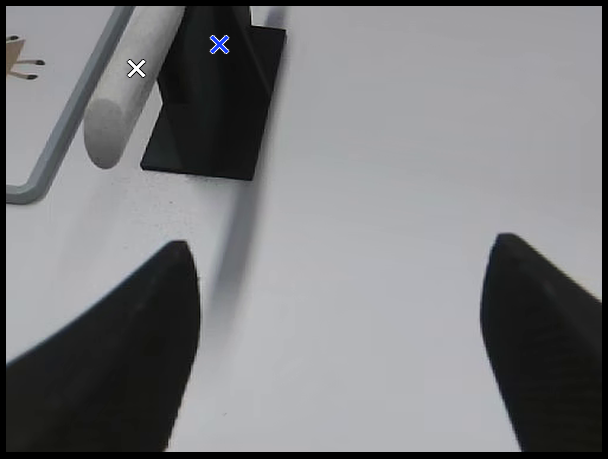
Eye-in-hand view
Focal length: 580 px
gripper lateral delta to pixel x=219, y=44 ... left: 3.1 inches
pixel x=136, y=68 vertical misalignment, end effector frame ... up: 0.1 inches
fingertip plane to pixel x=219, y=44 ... 11.5 inches
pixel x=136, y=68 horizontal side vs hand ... left
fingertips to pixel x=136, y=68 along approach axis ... 6.5 inches
